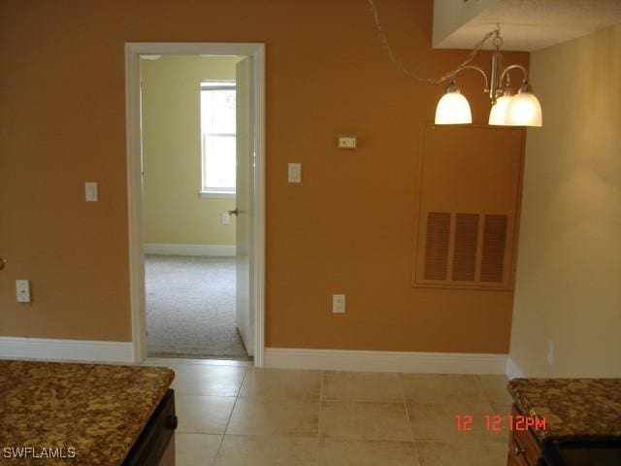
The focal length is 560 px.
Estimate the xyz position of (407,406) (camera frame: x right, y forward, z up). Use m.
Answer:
(0.54, 3.13, -0.98)

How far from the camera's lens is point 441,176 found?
336cm

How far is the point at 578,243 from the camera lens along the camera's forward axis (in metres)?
2.65

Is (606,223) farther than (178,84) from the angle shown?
No

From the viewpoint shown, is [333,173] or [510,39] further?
[333,173]

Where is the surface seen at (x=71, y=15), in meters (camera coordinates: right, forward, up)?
(-1.43, 3.33, 1.31)

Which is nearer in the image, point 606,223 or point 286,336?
point 606,223

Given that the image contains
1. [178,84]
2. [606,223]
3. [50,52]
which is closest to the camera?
[606,223]

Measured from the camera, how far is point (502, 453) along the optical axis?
8.75ft

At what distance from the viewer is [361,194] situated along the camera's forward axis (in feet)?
11.2

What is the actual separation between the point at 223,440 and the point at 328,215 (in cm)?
143

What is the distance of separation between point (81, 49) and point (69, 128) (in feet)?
1.57

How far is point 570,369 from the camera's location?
2738mm

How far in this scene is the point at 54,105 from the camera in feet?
11.2

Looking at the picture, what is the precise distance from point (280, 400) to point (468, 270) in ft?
4.56

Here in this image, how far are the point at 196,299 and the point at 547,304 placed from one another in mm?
3143

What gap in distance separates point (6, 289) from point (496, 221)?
3159 millimetres

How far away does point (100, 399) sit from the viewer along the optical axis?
4.42 feet

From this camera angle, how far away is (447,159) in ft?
11.0

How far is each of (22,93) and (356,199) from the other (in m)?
2.16

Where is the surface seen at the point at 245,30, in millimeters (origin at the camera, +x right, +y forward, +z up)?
(-382, 3289, 1198)

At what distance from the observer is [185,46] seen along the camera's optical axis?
3.29 metres

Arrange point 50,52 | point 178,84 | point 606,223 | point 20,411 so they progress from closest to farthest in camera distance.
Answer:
point 20,411 < point 606,223 < point 50,52 < point 178,84
